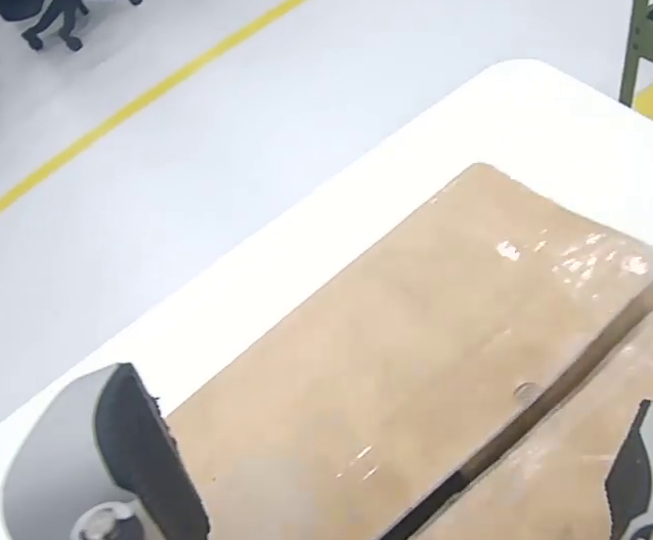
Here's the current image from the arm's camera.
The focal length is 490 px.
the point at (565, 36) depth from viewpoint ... 1.547 metres.
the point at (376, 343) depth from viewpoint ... 0.223 metres.
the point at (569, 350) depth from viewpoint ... 0.185 metres.
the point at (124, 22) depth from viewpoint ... 2.637 metres.
